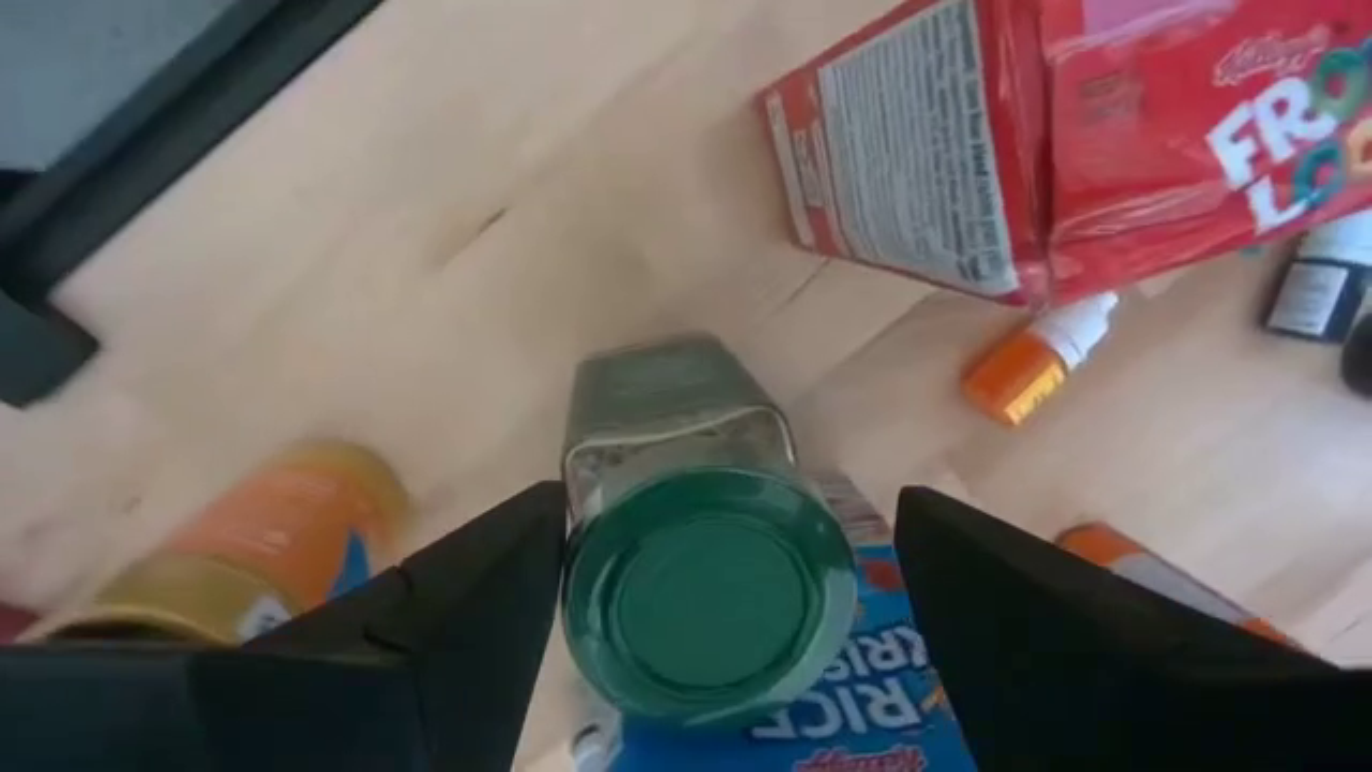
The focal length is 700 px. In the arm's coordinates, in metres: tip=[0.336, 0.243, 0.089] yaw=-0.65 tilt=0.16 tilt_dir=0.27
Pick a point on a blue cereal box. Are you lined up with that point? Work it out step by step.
Blue cereal box: at (890, 687)
Spot straight below the gripper: (748, 507)
Offset right in the image ≈ 0.028 m
Offset up in the image ≈ -0.037 m
Image right, in the arm's axes = (cos(yaw), sin(yaw)) = (cos(-0.65), sin(-0.65)) = (0.796, -0.605)
Image up, in the arm's axes = (-sin(yaw), cos(yaw)) = (0.605, 0.796)
Move = offset right × image right + offset up × image up = 0.028 × (0.796, -0.605) + (-0.037) × (0.605, 0.796) = (0.000, -0.046) m
Goal = tip + move = (0.336, 0.243) + (0.000, -0.046) = (0.336, 0.197) m
Distance to move = √(0.000² + (-0.046)²) = 0.046 m
Lined up (within 0.02 m)? 0.046 ≥ 0.02, so no
